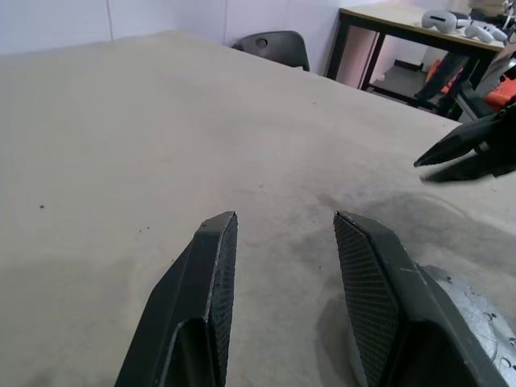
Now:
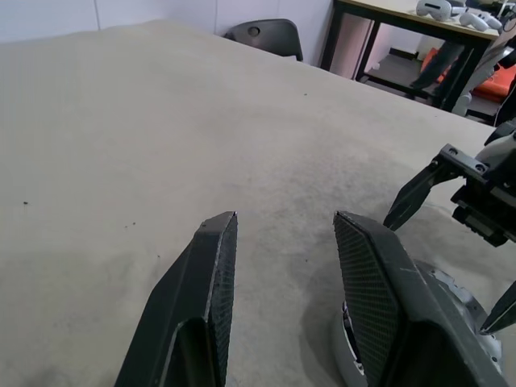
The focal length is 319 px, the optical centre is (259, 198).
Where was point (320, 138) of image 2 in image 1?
[330, 146]
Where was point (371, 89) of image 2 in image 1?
[377, 98]
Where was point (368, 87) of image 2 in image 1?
[375, 96]
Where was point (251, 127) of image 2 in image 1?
[261, 135]
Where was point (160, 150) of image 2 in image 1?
[172, 156]
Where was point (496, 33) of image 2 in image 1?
[501, 45]
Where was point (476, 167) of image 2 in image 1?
moved
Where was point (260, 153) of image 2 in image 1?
[270, 160]
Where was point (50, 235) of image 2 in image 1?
[65, 238]
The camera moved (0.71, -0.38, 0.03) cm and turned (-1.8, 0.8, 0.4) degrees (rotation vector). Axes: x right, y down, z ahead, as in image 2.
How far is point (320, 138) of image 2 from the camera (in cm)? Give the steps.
Same point in image 1: (330, 146)
Lens distortion: small
Without the rotation = (330, 146) rotated by (1.8, -0.8, -0.4) degrees = (325, 135)
Shift in x = 325 - 320 = 5 px, too small to triangulate
Depth ≈ 40.7 cm
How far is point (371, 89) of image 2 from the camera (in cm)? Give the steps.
Same point in image 1: (377, 98)
Lens distortion: small
Without the rotation = (377, 98) rotated by (1.8, -0.8, -0.4) degrees = (372, 87)
Shift in y = 87 - 89 = -2 px, too small to triangulate
Depth ≈ 59.8 cm
